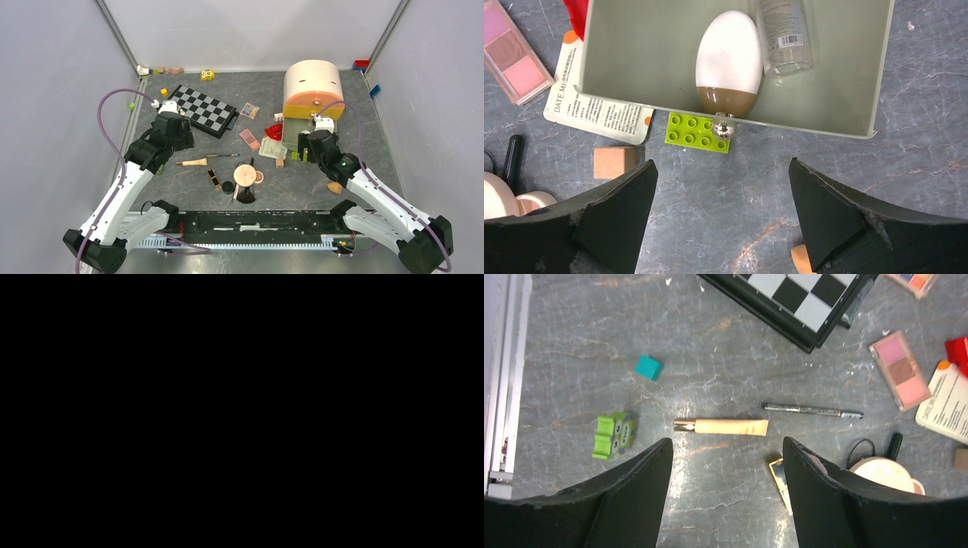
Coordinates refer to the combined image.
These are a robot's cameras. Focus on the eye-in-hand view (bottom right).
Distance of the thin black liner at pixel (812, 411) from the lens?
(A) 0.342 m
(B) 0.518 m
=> A
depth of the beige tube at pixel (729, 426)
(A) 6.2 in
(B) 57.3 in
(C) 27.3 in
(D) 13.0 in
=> D
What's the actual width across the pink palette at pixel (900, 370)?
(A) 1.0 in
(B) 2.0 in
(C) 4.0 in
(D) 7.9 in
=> B
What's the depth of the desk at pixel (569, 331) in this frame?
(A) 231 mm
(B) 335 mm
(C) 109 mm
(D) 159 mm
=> B
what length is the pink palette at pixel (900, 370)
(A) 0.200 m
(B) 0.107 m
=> B
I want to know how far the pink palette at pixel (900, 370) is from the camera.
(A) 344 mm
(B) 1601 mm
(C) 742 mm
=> A
